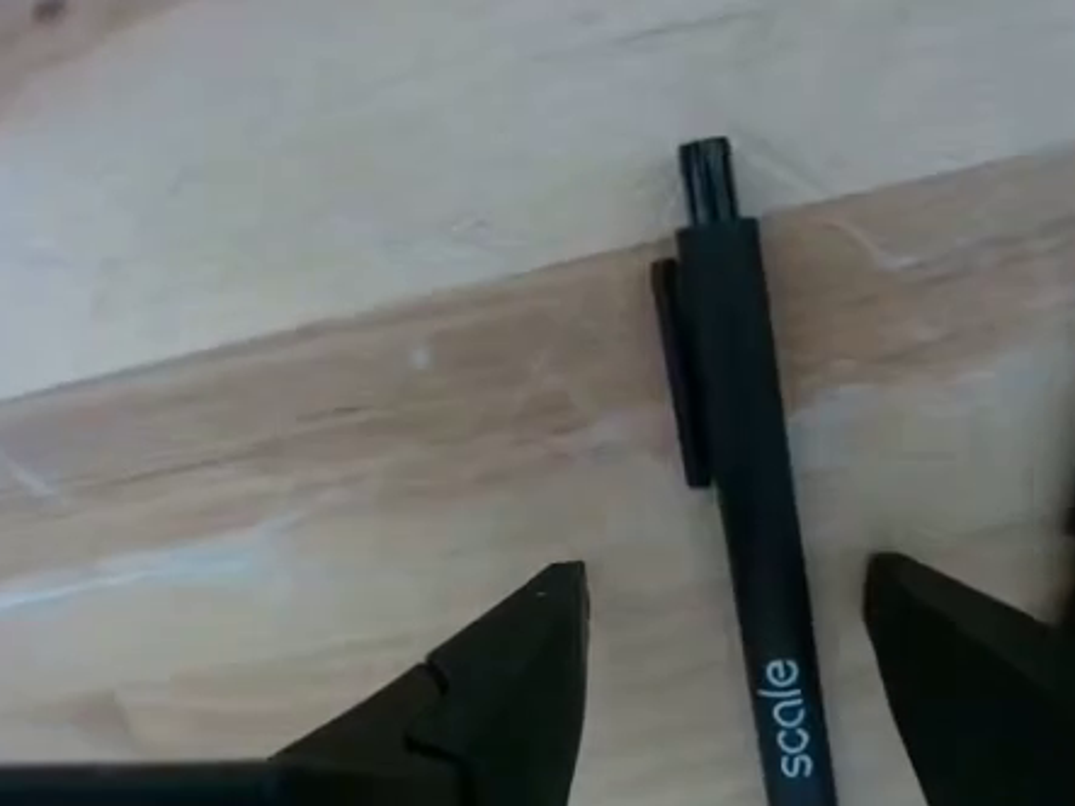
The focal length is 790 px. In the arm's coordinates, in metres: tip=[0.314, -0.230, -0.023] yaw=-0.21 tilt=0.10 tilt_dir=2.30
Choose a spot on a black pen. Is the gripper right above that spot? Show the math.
Black pen: pixel (743, 489)
Going straight down, the gripper lands at: (724, 583)
Error right in the image: about 0.001 m
Error up in the image: about 0.022 m
Image right, in the arm's axes = (cos(yaw), sin(yaw)) = (cos(-0.21), sin(-0.21)) = (0.978, -0.208)
Image up, in the arm's axes = (-sin(yaw), cos(yaw)) = (0.208, 0.978)
Move = error right * image right + error up * image up = 0.001 * (0.978, -0.208) + 0.022 * (0.208, 0.978) = (0.006, 0.021) m
New position = tip + move = (0.314, -0.230) + (0.006, 0.021) = (0.320, -0.209) m
Distance to move = sqrt(0.006^2 + 0.021^2) = 0.022 m
Lined up (within 0.02 m)? 0.022 >= 0.02, so no
